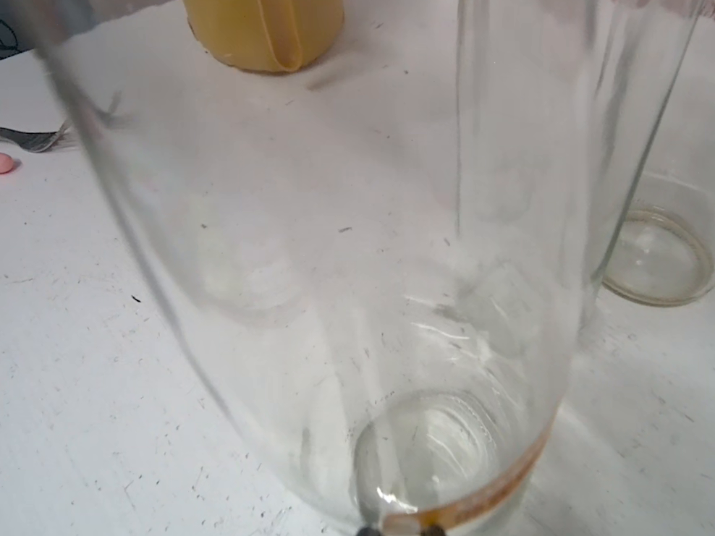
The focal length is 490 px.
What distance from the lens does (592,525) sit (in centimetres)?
18.2

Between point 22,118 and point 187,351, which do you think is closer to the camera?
point 187,351

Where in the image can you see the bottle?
[310, 220]

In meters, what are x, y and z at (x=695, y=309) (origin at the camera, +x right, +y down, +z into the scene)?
(0.176, 0.020, 0.238)

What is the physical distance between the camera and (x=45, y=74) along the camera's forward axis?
0.49 metres

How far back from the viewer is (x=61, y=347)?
0.27 meters

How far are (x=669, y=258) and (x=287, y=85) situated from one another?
1.044 ft

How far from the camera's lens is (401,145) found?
0.36 m

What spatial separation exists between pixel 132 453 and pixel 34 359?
0.09 meters

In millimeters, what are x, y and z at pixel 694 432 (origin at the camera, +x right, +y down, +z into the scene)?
(147, 67, 199)

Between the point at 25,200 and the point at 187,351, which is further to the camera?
the point at 25,200

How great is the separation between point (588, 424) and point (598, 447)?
1.0 cm

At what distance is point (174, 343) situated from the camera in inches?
10.49

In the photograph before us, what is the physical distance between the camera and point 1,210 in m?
0.36

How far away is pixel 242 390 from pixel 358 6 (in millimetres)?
432

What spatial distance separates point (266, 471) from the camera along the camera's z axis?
0.21 meters

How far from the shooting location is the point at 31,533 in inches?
8.31

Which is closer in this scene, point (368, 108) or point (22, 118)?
point (368, 108)
